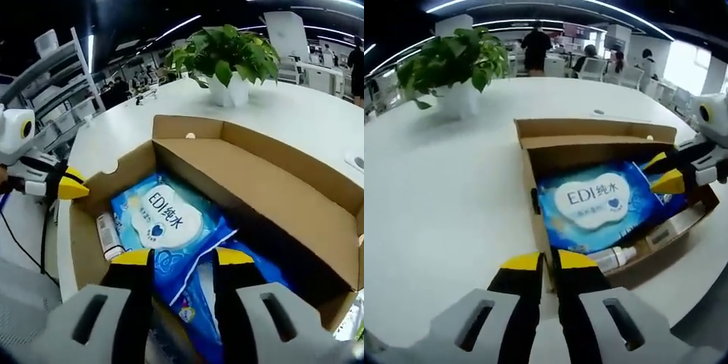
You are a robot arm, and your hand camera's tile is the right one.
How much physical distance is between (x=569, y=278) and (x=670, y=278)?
0.222m

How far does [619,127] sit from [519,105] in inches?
13.36

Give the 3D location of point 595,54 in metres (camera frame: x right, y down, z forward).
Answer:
(0.777, -2.036, 1.858)

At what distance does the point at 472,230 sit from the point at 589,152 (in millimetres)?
200

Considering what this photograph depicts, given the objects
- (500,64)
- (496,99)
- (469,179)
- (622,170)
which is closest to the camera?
(622,170)

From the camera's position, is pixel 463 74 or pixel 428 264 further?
pixel 463 74

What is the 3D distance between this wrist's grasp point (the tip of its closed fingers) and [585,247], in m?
0.073

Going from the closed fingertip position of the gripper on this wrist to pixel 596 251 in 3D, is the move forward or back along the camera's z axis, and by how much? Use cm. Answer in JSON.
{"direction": "forward", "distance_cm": 4.8}

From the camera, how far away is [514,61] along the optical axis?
2.307 m

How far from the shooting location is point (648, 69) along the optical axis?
2.262 meters

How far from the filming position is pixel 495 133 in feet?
1.225

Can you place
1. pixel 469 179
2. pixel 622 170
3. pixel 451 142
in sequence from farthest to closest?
pixel 451 142 > pixel 469 179 > pixel 622 170

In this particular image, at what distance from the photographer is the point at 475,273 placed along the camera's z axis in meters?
0.167

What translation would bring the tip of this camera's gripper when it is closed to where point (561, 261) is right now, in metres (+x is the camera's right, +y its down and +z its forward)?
(0.009, -0.001, -0.037)

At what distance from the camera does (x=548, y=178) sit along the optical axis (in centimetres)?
22.7

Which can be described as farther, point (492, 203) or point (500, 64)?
point (500, 64)

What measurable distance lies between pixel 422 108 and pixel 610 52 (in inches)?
154.71

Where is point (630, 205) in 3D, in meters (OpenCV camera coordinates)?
(0.119, 0.034, 0.204)

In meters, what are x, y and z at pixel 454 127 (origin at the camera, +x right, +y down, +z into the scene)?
(-0.272, -0.159, 0.400)

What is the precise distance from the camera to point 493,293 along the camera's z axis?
54mm

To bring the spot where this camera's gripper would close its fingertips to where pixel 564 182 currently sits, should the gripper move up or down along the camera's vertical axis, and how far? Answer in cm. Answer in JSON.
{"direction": "up", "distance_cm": 4.8}

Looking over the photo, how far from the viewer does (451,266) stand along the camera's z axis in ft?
0.549

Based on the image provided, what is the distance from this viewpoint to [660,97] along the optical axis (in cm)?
330.4

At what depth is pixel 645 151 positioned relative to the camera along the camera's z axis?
0.235 m

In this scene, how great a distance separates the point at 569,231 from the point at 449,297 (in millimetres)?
182

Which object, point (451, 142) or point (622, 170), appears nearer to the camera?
point (622, 170)

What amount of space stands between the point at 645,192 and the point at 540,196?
156 millimetres
